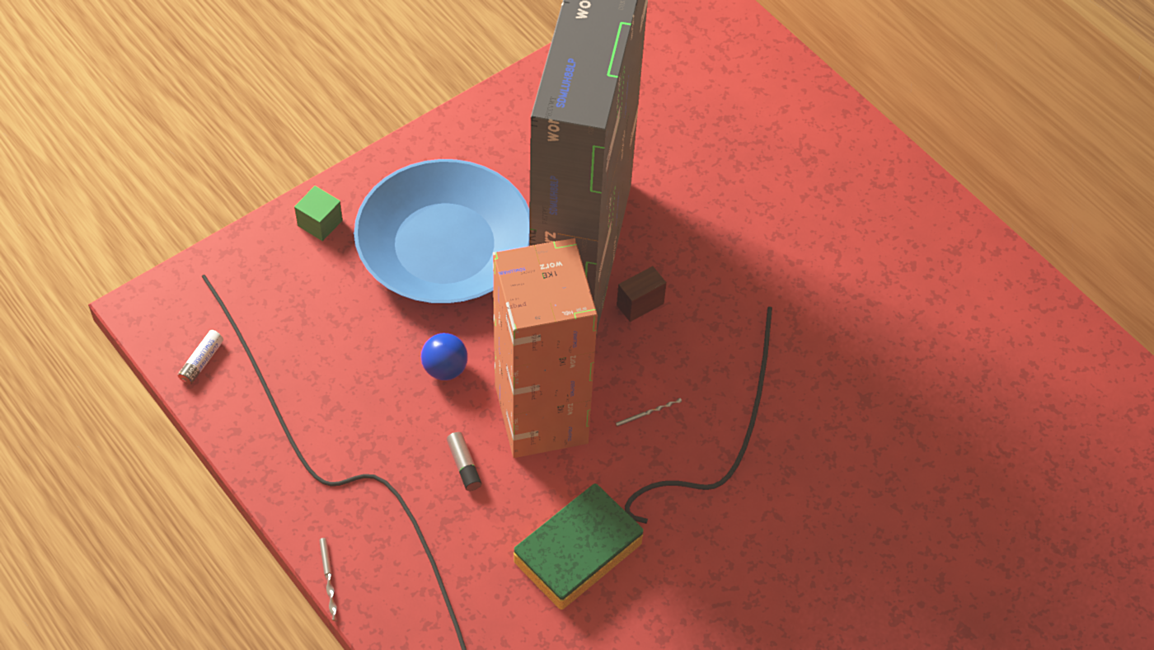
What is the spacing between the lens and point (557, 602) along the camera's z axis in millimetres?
1401

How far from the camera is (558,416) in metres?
1.441

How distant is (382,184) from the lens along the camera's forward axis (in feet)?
5.268

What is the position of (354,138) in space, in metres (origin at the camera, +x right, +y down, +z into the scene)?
(-0.317, -0.267, 2.542)

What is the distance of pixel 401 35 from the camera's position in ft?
8.701

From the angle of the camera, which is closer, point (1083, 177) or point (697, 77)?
point (1083, 177)

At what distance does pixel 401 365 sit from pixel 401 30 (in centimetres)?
122.9

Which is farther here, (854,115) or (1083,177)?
(854,115)

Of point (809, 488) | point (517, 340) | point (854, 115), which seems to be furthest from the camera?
point (854, 115)

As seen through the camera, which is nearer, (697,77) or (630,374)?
(630,374)

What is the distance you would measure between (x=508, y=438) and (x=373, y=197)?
0.882 feet

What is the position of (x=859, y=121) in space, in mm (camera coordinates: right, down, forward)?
(269, -194, 1695)

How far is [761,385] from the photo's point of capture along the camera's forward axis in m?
1.524

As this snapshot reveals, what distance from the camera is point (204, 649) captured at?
2.108 meters

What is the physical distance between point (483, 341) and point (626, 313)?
0.128 metres

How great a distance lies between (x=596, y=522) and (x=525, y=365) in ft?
0.496

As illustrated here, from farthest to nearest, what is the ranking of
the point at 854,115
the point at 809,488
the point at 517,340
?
the point at 854,115 > the point at 809,488 > the point at 517,340

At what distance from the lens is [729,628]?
140.4 cm

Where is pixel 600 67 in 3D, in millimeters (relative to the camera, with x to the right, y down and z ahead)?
(17, -189, 1306)

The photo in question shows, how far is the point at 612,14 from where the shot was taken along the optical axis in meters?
1.335

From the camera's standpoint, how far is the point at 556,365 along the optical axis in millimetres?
1375

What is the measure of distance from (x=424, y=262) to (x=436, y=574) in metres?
0.305

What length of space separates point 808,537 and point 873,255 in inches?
11.62
